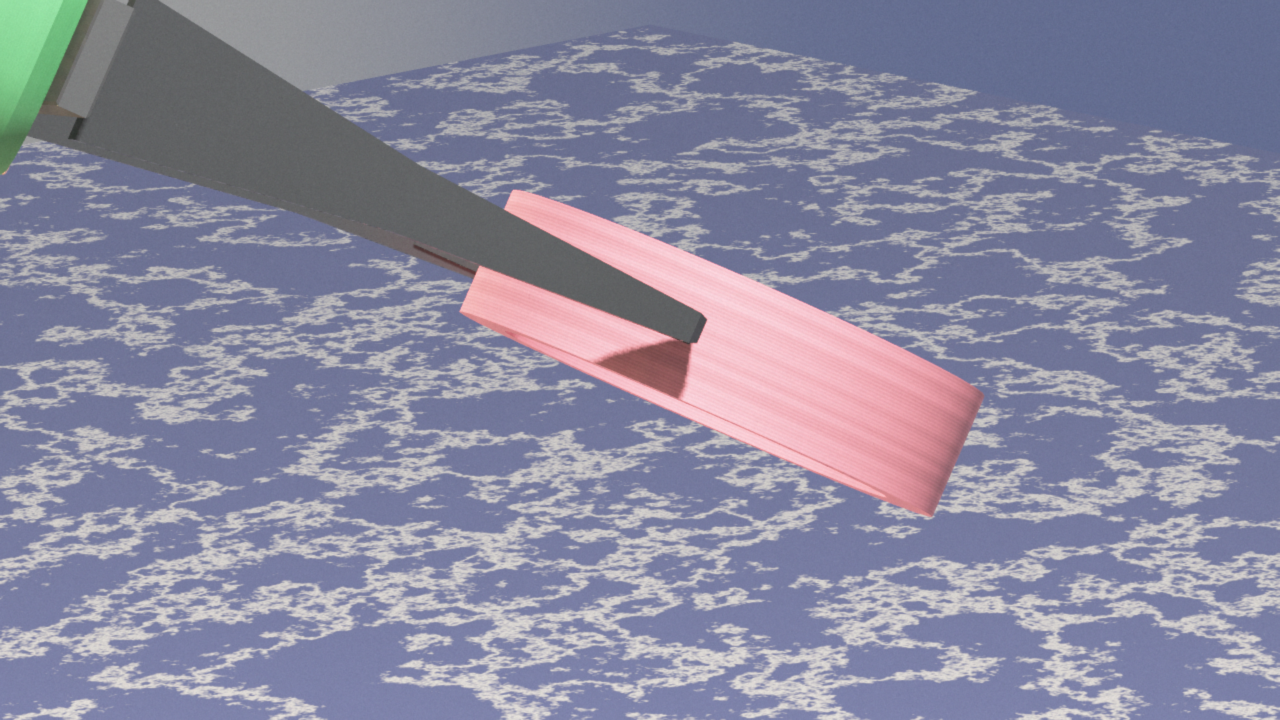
1. How far into the scene is the point at (x=200, y=389), counting from the camera? Measure in metres. Leave out the unit.
5.20
2. Is the camera more than 10 meters away from the point at (x=1208, y=275)? True or false?
False.
3. Range to the point at (x=638, y=358)? Measure in metres. Leave out the unit.
0.93
